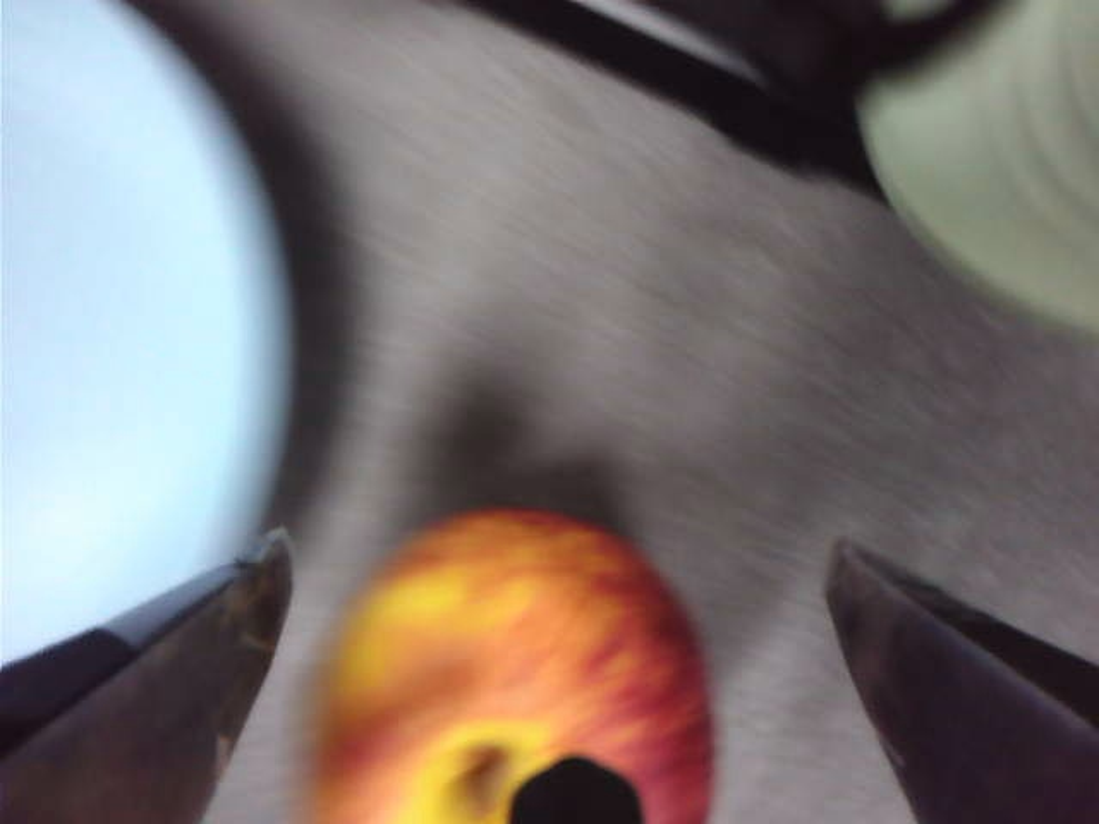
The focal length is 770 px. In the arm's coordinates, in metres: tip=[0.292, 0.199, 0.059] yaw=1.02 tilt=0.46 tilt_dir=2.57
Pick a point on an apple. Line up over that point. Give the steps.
Apple: at (517, 642)
Going straight down, the gripper lands at: (562, 559)
Gap right in the picture ≈ -0.007 m
Gap up in the picture ≈ -0.010 m
Picture right, in the arm's axes = (cos(yaw), sin(yaw)) = (cos(1.02), sin(1.02)) = (0.523, 0.852)
Picture up, in the arm's axes = (-sin(yaw), cos(yaw)) = (-0.852, 0.523)
Move = gap right × picture right + gap up × picture up = -0.007 × (0.523, 0.852) + (-0.010) × (-0.852, 0.523) = (0.005, -0.011) m
Target = tip + move = (0.292, 0.199) + (0.005, -0.011) = (0.297, 0.188) m
Distance to move = √(0.005² + (-0.011)²) = 0.012 m
Lined up to begin with (within 0.02 m)? 0.012 < 0.02, so yes
